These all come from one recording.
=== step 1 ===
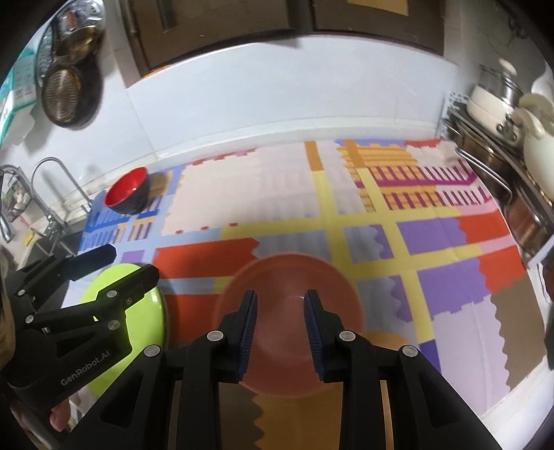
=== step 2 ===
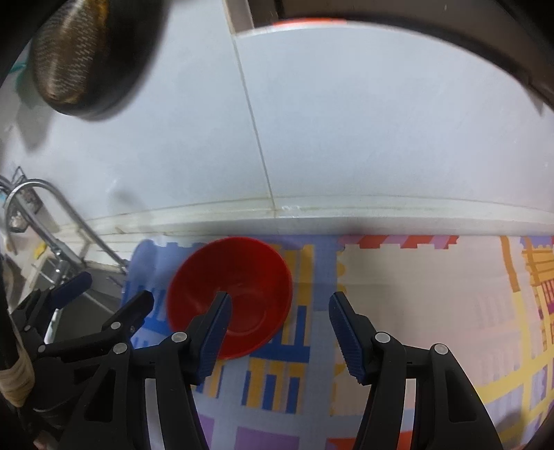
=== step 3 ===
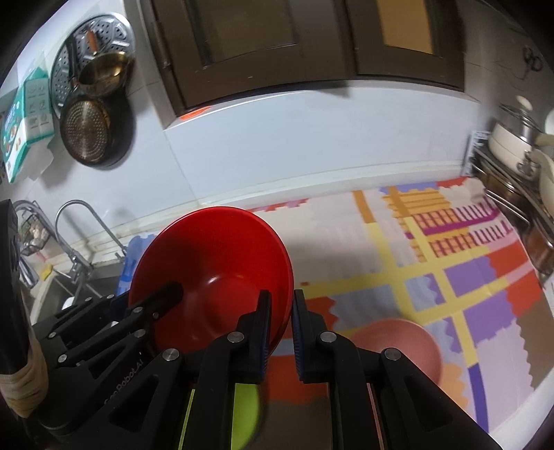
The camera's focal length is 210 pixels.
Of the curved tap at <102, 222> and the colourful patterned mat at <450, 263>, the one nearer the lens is the colourful patterned mat.
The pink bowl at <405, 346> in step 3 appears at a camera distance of 18.7 cm.
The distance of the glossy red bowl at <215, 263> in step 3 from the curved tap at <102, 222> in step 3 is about 42.3 cm.
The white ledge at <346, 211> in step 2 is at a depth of 24.3 cm.
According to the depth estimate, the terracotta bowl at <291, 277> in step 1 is 21.1 cm from the camera.
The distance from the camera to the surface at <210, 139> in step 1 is 42.5 cm.
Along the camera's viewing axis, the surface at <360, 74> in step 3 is 33.2 cm out.
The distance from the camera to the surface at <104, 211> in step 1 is 42.3 cm.
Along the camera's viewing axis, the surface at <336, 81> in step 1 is 33.4 cm out.
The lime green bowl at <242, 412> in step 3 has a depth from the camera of 19.8 cm.
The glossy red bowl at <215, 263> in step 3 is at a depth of 16.9 cm.
